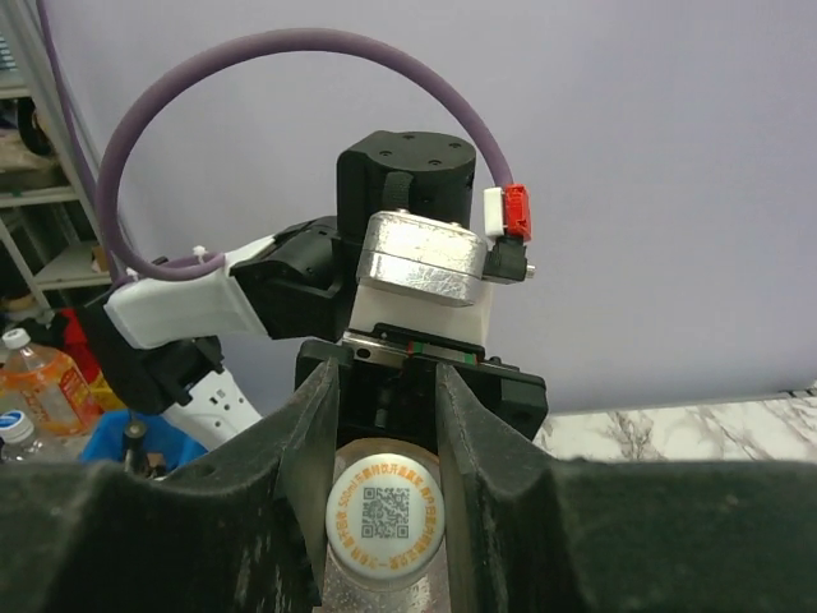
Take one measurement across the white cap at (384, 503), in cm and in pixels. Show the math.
Physical size ≈ 2.5 cm
Edges: (384, 454), (384, 581)
Size in pixels = 581 − 454 = 127 px
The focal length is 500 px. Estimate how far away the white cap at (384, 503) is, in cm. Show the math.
Distance from the camera = focal length × physical size / size in pixels = 500 × 2.5 / 127 = 9.8 cm
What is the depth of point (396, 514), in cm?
10.2
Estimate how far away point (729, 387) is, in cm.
84.4
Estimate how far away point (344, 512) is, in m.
0.102
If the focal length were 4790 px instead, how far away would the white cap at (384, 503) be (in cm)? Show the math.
Distance from the camera = focal length × physical size / size in pixels = 4790 × 2.5 / 127 = 94.3 cm
